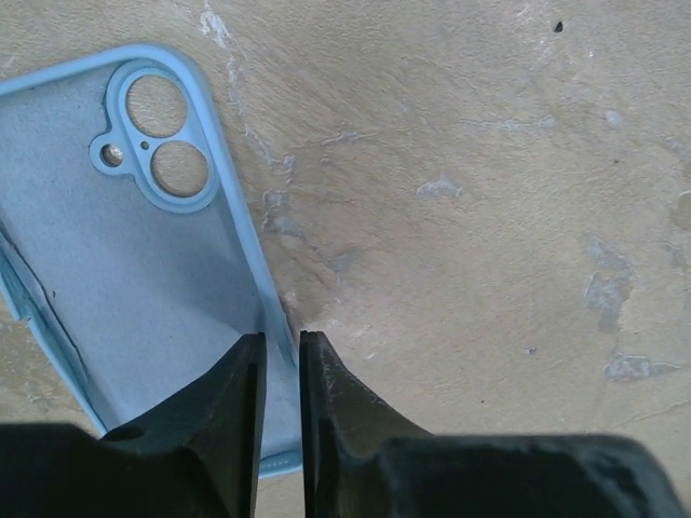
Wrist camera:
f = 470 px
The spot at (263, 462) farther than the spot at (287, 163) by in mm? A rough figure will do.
Estimated 46mm.
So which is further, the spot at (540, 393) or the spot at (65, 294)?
The spot at (540, 393), I'd say.
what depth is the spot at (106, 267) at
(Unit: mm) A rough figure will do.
Around 139mm.
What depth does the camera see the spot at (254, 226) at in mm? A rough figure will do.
It's roughly 140mm from the lens.
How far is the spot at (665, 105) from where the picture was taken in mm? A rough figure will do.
137mm from the camera.
